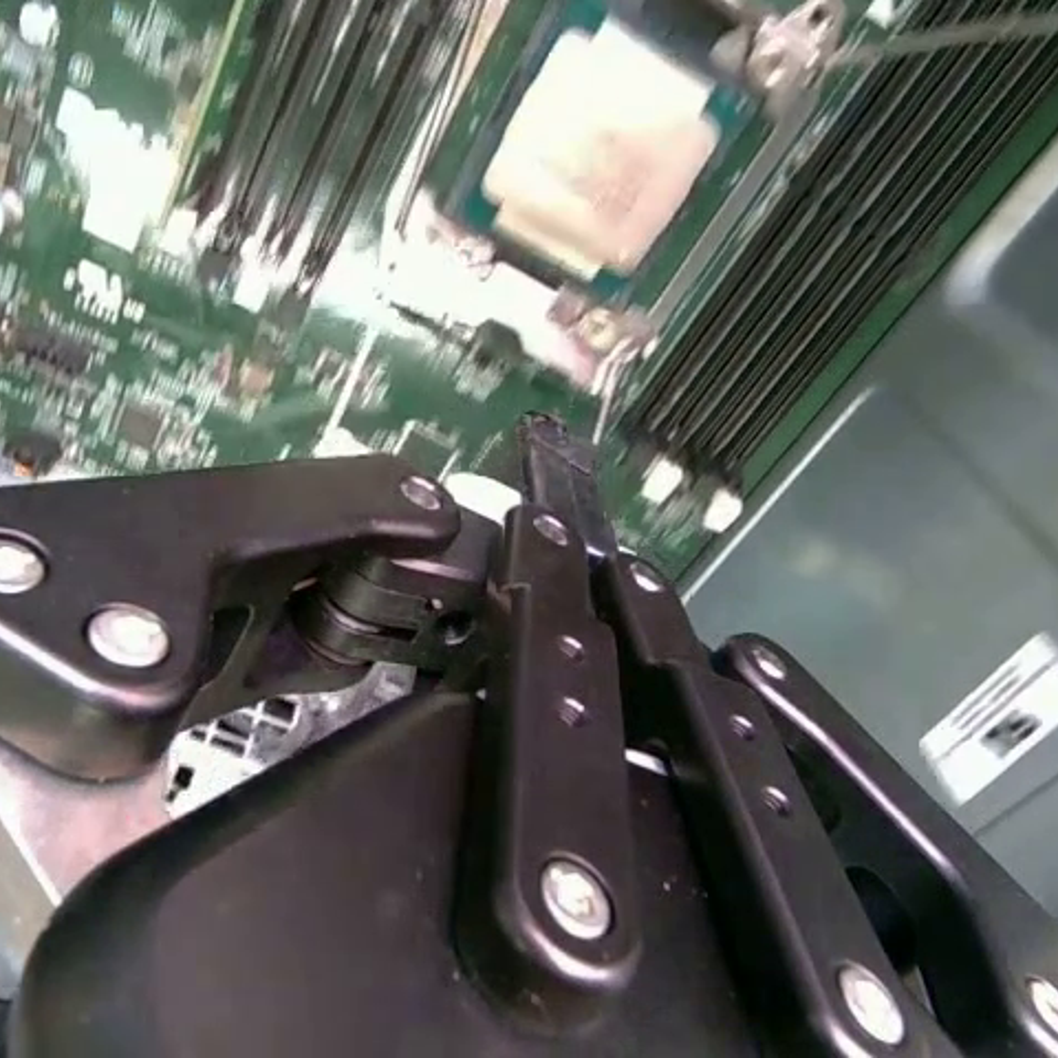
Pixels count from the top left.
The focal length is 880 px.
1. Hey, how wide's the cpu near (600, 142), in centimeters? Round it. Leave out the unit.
4
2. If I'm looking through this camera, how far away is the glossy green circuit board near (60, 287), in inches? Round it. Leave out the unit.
9
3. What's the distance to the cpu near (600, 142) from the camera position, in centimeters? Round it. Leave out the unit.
19
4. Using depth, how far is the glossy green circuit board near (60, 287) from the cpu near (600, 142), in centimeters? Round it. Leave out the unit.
14
